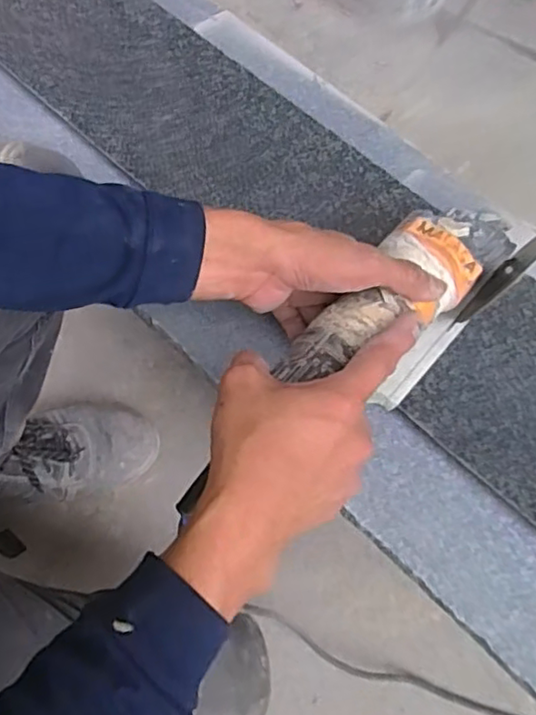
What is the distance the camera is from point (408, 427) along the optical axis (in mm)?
520

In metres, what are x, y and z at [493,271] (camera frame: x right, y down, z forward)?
(0.172, -0.071, 0.491)

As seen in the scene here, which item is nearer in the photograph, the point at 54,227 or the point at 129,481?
the point at 54,227

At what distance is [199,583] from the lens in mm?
308

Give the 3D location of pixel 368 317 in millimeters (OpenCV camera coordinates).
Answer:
(66, -31, 428)

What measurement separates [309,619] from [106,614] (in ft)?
1.778

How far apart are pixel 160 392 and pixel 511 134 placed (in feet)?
2.371

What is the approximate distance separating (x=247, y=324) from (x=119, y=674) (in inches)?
11.60

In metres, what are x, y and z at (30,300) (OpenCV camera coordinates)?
(-0.144, -0.035, 0.350)

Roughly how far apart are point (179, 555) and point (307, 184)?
0.366 meters

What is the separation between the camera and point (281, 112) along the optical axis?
1.912 ft

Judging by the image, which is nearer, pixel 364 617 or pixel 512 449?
pixel 512 449

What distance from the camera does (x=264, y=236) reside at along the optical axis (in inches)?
15.17

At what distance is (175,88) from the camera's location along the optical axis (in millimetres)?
571

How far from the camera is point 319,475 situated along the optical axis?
36.0 cm

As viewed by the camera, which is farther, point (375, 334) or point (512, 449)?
point (512, 449)

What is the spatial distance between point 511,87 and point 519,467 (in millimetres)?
926

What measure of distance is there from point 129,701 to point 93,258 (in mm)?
220

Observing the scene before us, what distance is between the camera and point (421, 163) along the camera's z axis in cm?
60.9

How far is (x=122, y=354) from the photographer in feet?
2.824

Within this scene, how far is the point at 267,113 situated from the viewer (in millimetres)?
579

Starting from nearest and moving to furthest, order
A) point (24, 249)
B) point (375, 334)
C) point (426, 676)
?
point (24, 249) < point (375, 334) < point (426, 676)

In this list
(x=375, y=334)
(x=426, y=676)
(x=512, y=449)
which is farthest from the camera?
(x=426, y=676)
